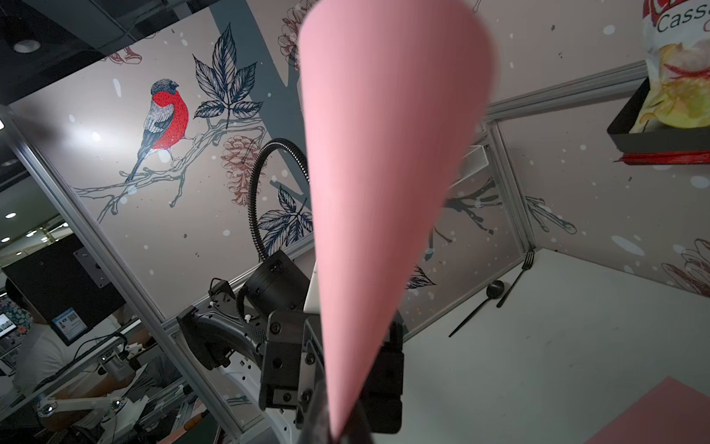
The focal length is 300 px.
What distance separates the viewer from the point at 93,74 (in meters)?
0.60

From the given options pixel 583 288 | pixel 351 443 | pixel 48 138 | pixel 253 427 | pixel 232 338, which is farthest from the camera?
pixel 253 427

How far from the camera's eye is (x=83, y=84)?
0.59m

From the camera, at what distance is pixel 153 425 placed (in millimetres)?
1111

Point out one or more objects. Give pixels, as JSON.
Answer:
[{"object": "paper", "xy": [387, 121]}]

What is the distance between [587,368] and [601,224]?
1.131 feet

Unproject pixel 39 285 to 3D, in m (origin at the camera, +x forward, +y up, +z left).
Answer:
(0.662, -0.146, 0.773)

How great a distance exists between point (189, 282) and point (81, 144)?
0.38 m

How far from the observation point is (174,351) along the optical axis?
2.353 ft

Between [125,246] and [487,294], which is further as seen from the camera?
[487,294]

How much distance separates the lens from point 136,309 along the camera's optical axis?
0.68 metres

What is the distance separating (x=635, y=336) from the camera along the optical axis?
601 mm

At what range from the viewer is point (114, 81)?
2.016 ft

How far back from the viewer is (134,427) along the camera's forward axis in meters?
1.09

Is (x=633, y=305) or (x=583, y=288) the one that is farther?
(x=583, y=288)

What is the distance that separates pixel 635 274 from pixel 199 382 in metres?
1.09

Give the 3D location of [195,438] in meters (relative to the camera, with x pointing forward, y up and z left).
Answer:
(0.868, -0.619, 0.490)

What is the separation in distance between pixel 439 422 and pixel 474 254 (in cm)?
49.4
